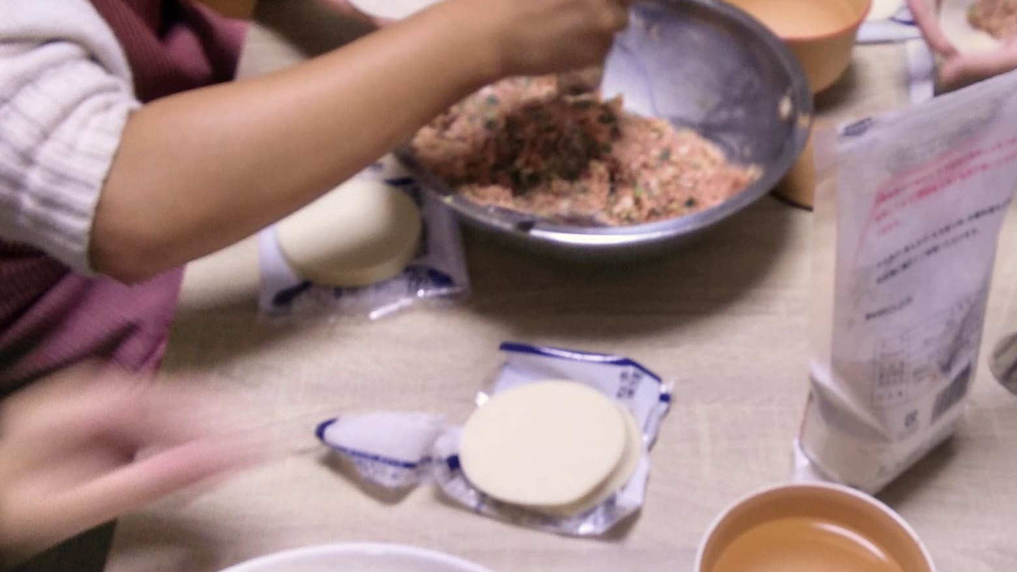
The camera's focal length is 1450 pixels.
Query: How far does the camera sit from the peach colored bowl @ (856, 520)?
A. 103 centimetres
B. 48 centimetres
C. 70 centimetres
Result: C
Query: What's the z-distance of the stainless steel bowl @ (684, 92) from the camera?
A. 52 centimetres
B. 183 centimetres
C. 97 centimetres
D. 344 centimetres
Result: C
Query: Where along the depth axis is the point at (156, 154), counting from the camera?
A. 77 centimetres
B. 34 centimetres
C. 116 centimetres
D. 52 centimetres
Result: A
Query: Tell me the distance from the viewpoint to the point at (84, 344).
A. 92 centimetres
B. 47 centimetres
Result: A
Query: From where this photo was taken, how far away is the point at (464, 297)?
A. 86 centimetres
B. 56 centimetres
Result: A
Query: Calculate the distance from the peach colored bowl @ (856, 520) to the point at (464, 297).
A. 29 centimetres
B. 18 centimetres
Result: A
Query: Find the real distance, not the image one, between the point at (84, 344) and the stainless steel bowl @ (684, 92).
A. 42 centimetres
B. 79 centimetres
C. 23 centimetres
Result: A
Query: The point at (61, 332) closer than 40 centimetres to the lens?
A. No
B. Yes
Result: A
